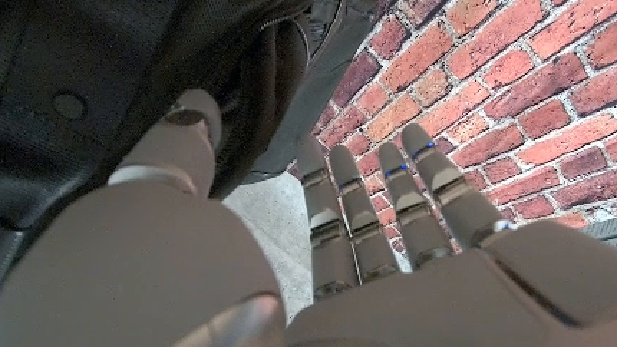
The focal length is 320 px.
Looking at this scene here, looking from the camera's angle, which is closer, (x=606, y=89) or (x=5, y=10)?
(x=5, y=10)

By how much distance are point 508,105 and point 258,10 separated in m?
0.677

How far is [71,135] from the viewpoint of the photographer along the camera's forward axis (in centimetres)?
16.3

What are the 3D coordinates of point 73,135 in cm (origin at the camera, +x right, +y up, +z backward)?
(-10.8, 1.5, -16.3)

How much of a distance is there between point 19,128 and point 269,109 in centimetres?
11.1

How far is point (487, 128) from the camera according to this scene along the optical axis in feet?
2.383

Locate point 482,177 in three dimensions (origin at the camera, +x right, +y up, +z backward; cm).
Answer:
(46.7, -0.9, -80.9)

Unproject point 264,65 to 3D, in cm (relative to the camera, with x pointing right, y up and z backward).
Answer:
(-1.9, 4.5, -15.5)

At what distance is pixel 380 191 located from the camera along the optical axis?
105.0 centimetres

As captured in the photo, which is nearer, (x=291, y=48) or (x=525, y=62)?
(x=291, y=48)

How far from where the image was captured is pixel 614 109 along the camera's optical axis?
0.562 meters

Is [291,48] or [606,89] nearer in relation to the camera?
[291,48]

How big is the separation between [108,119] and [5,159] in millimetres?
43

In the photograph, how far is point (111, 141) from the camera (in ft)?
0.551

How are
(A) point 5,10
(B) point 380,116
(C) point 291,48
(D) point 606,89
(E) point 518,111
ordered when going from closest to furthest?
1. (A) point 5,10
2. (C) point 291,48
3. (D) point 606,89
4. (E) point 518,111
5. (B) point 380,116

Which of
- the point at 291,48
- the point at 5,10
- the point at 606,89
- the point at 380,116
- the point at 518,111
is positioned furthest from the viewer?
the point at 380,116

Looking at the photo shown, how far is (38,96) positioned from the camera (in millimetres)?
157

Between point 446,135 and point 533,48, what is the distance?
255 mm

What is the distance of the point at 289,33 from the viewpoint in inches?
7.43

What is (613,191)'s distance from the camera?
644mm

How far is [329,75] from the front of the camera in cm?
45.3

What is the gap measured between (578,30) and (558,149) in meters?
0.241

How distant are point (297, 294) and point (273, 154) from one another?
0.784 metres
